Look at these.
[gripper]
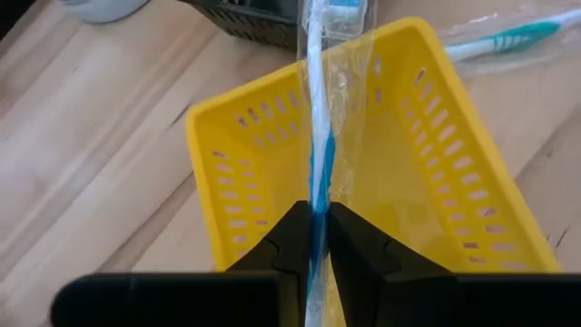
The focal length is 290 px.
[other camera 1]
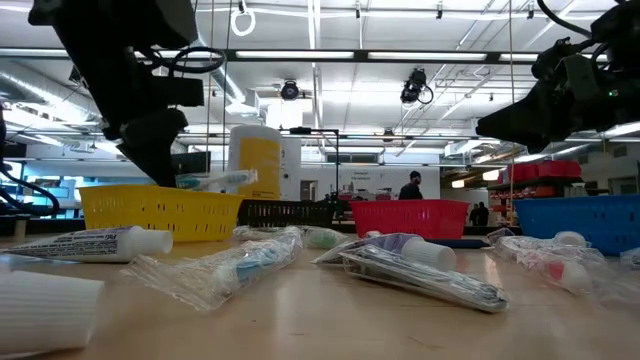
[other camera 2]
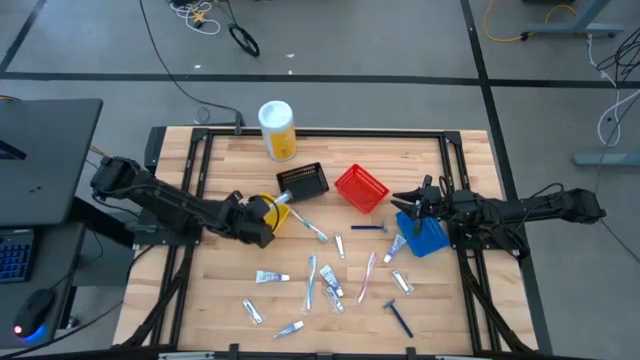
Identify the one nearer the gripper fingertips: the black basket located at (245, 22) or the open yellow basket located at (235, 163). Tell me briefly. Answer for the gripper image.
Looks like the open yellow basket.

